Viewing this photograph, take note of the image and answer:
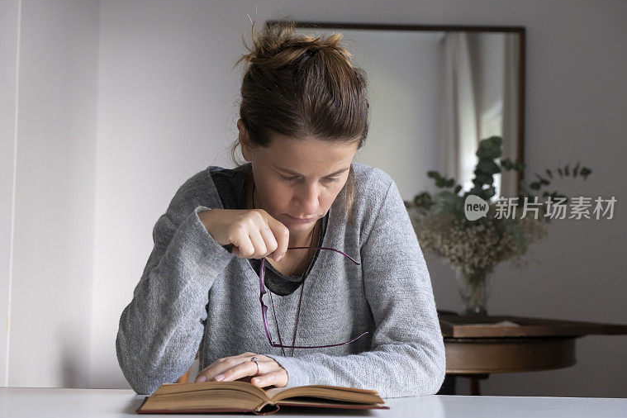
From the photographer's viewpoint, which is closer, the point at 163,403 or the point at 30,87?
the point at 163,403

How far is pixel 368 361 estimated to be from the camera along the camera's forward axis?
1030 millimetres

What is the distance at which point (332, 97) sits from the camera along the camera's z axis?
3.75 ft

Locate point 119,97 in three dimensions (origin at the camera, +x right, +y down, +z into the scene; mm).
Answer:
(-859, -492, 3051)

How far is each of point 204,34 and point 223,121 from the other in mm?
404

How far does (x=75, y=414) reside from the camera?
0.81 meters

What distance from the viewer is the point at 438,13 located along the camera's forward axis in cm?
313

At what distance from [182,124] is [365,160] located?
32.8 inches

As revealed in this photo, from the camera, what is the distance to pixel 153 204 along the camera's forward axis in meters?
3.04

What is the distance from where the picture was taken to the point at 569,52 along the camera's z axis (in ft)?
10.2

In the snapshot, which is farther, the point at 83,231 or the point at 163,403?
the point at 83,231

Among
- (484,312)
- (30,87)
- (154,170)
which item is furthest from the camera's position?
(154,170)

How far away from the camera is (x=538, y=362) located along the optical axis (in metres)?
2.08

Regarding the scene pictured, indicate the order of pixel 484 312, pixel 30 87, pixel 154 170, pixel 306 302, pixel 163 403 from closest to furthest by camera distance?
pixel 163 403 < pixel 306 302 < pixel 30 87 < pixel 484 312 < pixel 154 170

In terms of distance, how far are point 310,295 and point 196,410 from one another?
49cm

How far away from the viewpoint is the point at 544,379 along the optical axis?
9.99ft

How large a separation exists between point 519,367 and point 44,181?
1596 millimetres

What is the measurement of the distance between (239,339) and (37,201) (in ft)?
3.87

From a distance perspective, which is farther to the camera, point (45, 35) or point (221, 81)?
point (221, 81)

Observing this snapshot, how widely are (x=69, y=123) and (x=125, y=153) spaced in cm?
47

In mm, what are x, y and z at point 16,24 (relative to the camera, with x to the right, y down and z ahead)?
(-833, -519, 1938)

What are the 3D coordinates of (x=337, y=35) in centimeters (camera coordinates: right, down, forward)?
(4, -31, 122)

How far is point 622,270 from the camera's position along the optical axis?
3.09 metres
